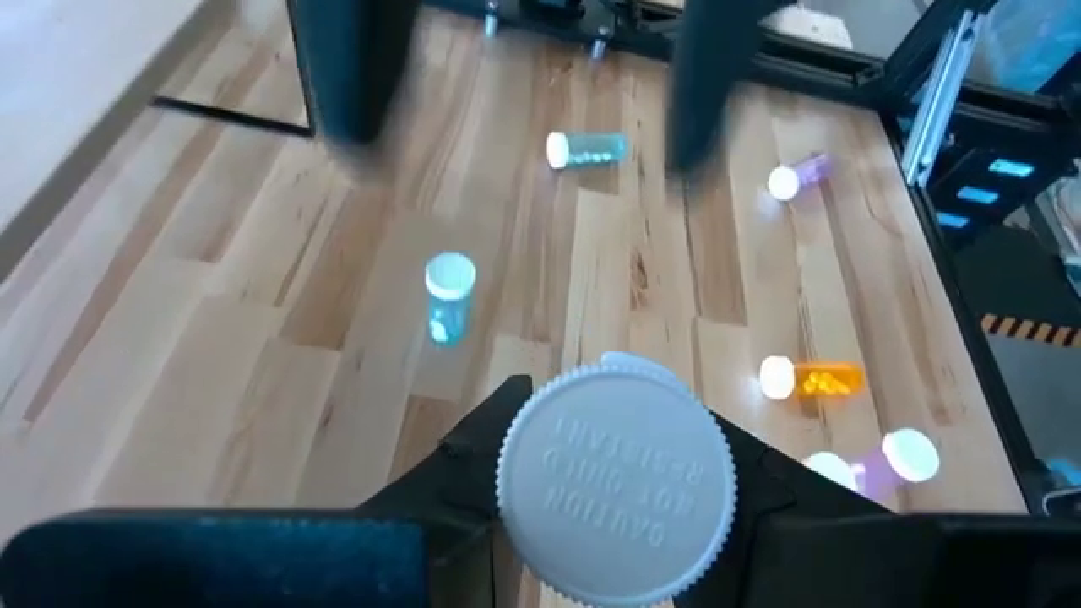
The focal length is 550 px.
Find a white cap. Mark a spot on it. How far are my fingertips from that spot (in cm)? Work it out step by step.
Where the fingertips would meet: at (594, 404), depth ≈ 11.0 cm
White cap: at (617, 470), depth ≈ 6.3 cm
Ahead = object depth - fingertip depth = 6.3 - 11.0 = -4.7 cm
Right of the fingertips ≈ -0.2 cm
Down from the fingertips ≈ 0.0 cm
Straight-line distance = √(ahead² + right² + down²) = √((-4.7)² + (-0.2)² + 0.0²) = 4.7 cm
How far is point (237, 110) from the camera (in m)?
0.413
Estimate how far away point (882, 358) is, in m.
0.402
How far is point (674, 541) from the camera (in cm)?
6.2
